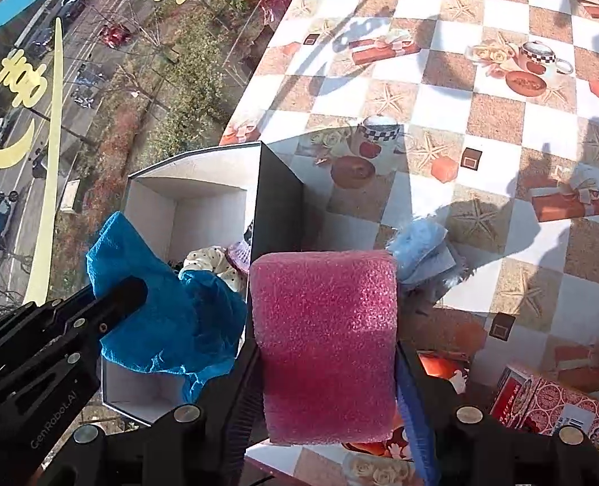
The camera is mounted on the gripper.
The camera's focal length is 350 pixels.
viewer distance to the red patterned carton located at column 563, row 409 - 5.1 in
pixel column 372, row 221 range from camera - 14.2 in
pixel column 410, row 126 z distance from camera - 14.6 in
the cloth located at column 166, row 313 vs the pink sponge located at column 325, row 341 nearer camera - the pink sponge
